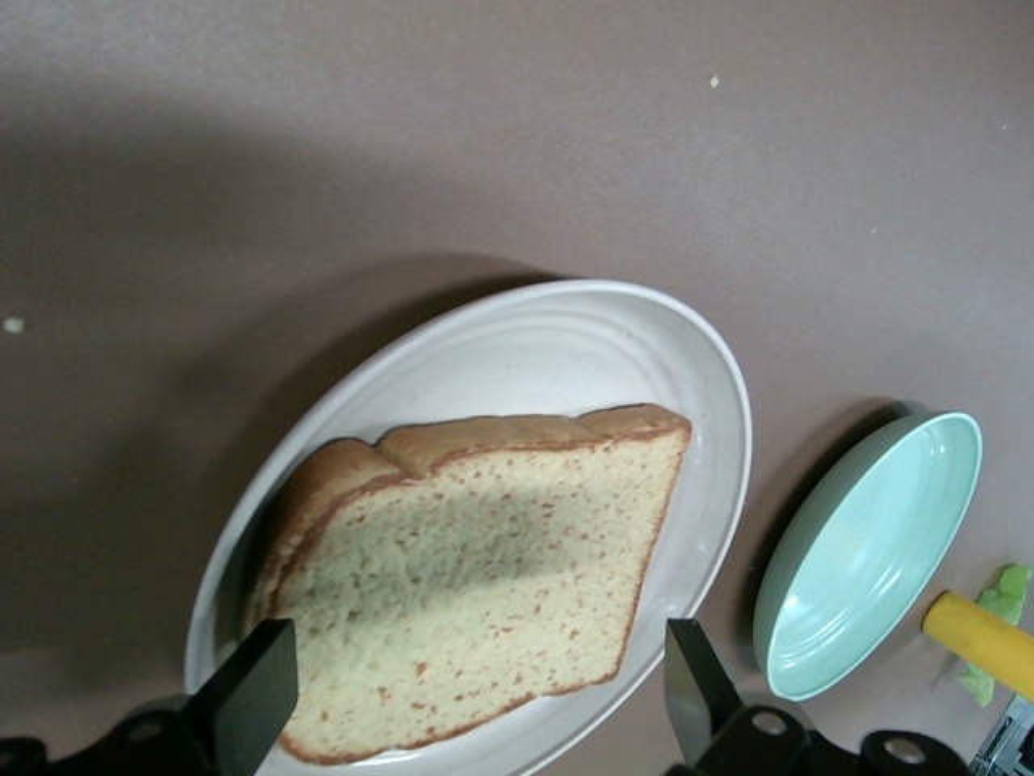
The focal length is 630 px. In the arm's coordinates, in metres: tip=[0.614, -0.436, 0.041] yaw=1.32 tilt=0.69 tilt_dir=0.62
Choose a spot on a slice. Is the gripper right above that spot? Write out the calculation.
Slice: at (454, 566)
Where the gripper would land: (441, 574)
Error right in the picture ≈ 0.005 m
Error up in the picture ≈ 0.000 m
Picture right, in the arm's axes = (cos(yaw), sin(yaw)) = (cos(1.32), sin(1.32)) = (0.248, 0.969)
Picture up, in the arm's axes = (-sin(yaw), cos(yaw)) = (-0.969, 0.248)
Move = error right × picture right + error up × picture up = 0.005 × (0.248, 0.969) + 0.000 × (-0.969, 0.248) = (0.001, 0.005) m
Target = tip + move = (0.614, -0.436) + (0.001, 0.005) = (0.615, -0.431) m
Length of the move = √(0.001² + 0.005²) = 0.005 m
Lined up (within 0.02 m)? 0.005 < 0.02, so yes
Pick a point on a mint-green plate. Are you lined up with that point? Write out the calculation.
Mint-green plate: at (863, 545)
Where the gripper would land: (441, 574)
Error right in the picture ≈ 0.302 m
Error up in the picture ≈ -0.156 m, ignoring height (the point only appears above the landing spot because of the viewpoint)
Picture right, in the arm's axes = (cos(yaw), sin(yaw)) = (cos(1.32), sin(1.32)) = (0.248, 0.969)
Picture up, in the arm's axes = (-sin(yaw), cos(yaw)) = (-0.969, 0.248)
Move = error right × picture right + error up × picture up = 0.302 × (0.248, 0.969) + (-0.156) × (-0.969, 0.248) = (0.226, 0.254) m
Target = tip + move = (0.614, -0.436) + (0.226, 0.254) = (0.840, -0.182) m
Length of the move = √(0.226² + 0.254²) = 0.340 m
Lined up (within 0.02 m)? 0.340 ≥ 0.02, so no
